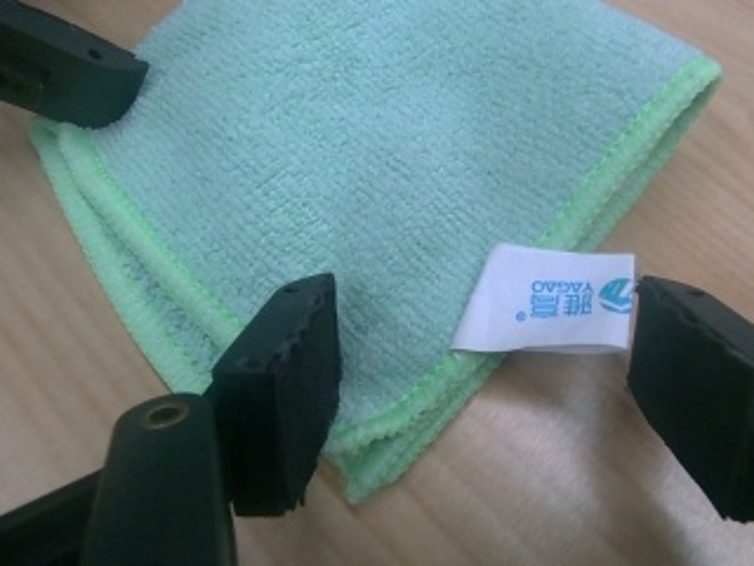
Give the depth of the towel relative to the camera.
12.1 cm.
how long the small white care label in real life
2.8 cm.
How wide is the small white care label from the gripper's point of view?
1.8 cm.
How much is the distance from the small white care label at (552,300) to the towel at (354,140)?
6.2 cm.
